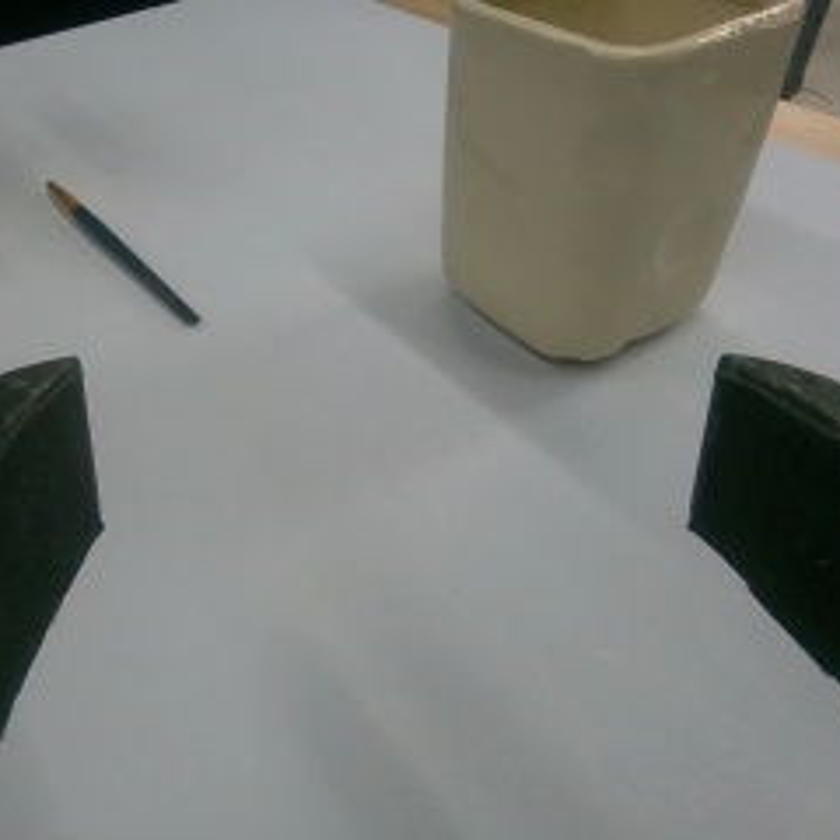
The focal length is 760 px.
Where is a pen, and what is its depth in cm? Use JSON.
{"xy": [71, 208], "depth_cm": 35.5}
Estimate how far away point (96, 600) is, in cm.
20.9
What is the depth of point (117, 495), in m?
0.237
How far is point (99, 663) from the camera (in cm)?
19.6
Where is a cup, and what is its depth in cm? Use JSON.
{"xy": [614, 96], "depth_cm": 19.8}
